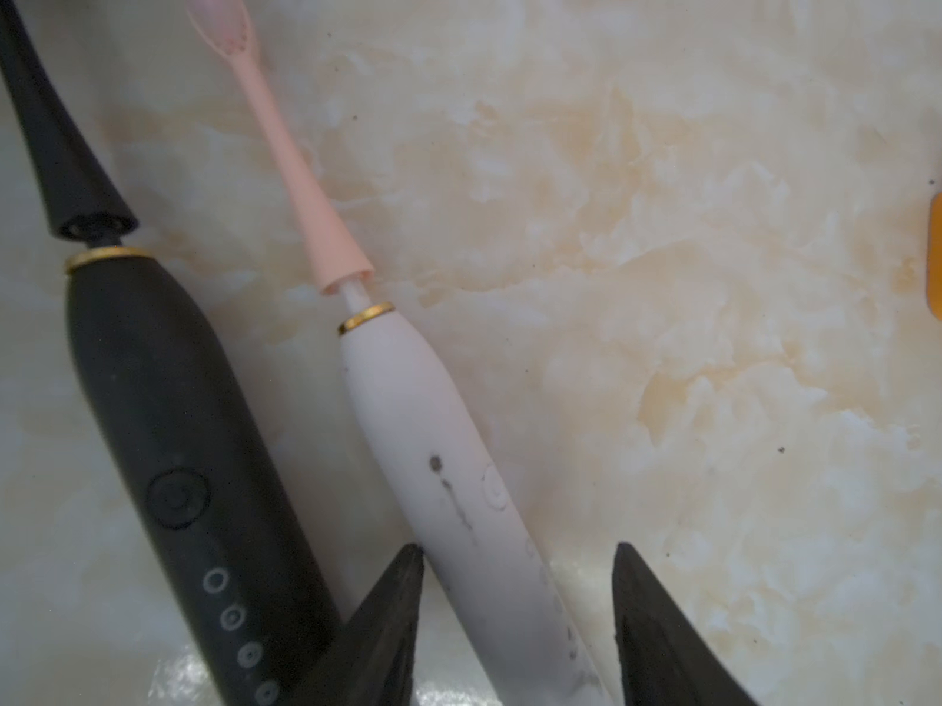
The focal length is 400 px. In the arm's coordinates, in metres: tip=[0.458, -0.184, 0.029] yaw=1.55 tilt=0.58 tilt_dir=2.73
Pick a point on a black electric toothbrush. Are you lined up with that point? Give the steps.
Black electric toothbrush: at (161, 416)
Where the gripper would land: (519, 568)
Offset right in the picture ≈ -0.075 m
Offset up in the picture ≈ 0.035 m
Picture right, in the arm's axes = (cos(yaw), sin(yaw)) = (cos(1.55), sin(1.55)) = (0.021, 1.000)
Picture up, in the arm's axes = (-sin(yaw), cos(yaw)) = (-1.000, 0.021)
Move = offset right × picture right + offset up × picture up = -0.075 × (0.021, 1.000) + 0.035 × (-1.000, 0.021) = (-0.037, -0.074) m
Goal = tip + move = (0.458, -0.184) + (-0.037, -0.074) = (0.421, -0.258) m
Distance to move = √((-0.037)² + (-0.074)²) = 0.083 m
Lined up (within 0.02 m)? 0.083 ≥ 0.02, so no
